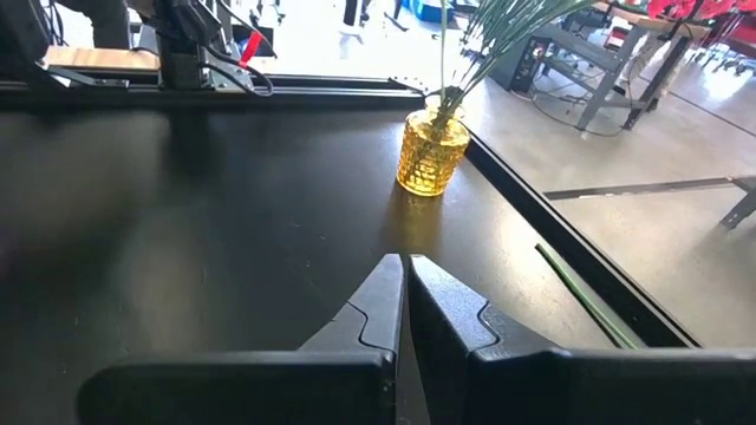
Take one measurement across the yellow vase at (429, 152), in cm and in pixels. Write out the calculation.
True size ≈ 6.6 cm
Opposite edges: (402, 144), (459, 161)
Apparent size = √((459 − 402)² + (161 − 144)²) = 59 px
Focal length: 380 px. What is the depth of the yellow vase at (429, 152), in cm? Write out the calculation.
Distance = focal length × true size ÷ apparent size = 380 × 6.6 ÷ 59 = 42.5 cm
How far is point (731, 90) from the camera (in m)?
4.474
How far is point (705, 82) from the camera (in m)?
4.606
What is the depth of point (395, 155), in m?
0.505
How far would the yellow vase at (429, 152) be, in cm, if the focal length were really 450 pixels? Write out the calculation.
Distance = focal length × true size ÷ apparent size = 450 × 6.6 ÷ 59 = 50.3 cm
